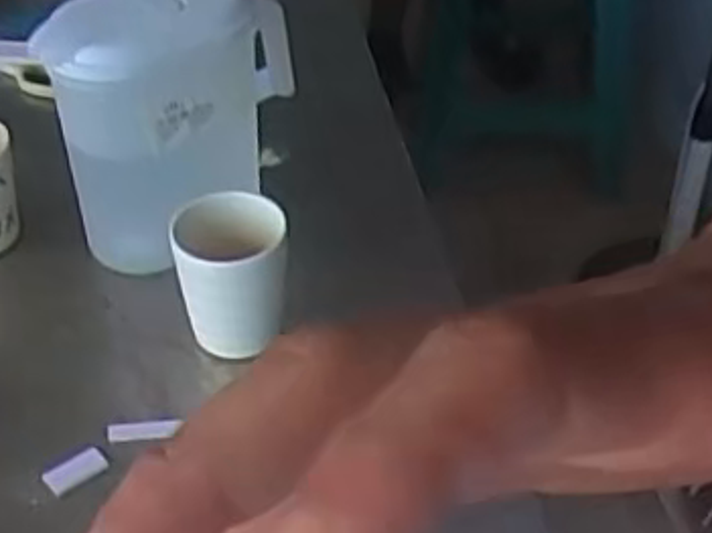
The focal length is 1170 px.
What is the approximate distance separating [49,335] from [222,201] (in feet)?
0.570

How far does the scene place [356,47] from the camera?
1.184 metres

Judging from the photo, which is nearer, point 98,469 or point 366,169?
point 98,469

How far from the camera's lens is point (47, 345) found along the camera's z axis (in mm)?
825

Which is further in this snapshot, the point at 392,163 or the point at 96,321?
the point at 392,163

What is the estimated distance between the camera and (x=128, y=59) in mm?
735

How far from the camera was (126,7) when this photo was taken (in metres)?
0.751

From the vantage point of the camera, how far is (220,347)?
2.532 ft

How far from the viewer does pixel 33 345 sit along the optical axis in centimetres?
82.7

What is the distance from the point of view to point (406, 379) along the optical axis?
0.140 meters

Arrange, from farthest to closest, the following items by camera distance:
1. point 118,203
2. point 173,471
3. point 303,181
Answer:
1. point 303,181
2. point 118,203
3. point 173,471

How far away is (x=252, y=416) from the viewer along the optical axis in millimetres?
159

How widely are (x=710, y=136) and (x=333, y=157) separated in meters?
0.759

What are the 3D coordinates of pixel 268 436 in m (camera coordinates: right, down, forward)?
(-0.012, 0.023, 0.159)

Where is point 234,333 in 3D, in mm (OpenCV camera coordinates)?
(-80, 44, 765)

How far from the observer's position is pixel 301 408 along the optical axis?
0.529 ft

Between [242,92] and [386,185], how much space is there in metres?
0.390

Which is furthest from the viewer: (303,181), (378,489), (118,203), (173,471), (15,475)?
(303,181)

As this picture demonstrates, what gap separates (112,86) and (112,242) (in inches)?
5.37

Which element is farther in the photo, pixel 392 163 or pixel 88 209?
pixel 392 163

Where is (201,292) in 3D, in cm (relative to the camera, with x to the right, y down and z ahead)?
(-9.7, 1.7, 73.4)

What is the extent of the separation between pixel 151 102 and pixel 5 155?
152 mm

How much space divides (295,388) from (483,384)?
3.2cm
